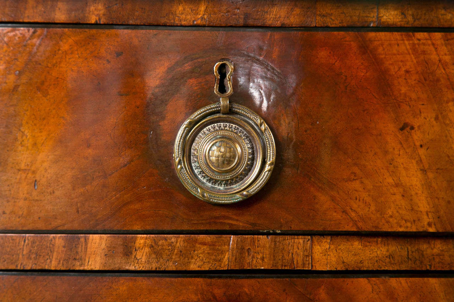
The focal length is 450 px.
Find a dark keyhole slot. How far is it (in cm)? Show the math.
Location: (222, 77)
Edges: (222, 93), (223, 63)
Size in pixels = √((223 − 222)² + (93 − 63)²) = 30 px
Actual size ≈ 1.6 cm
Depth = focal length × actual size / size in pixels = 450 × 1.6 / 30 = 24.0 cm
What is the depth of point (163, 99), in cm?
23.9
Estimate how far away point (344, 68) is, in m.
0.240
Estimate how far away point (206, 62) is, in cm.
23.8
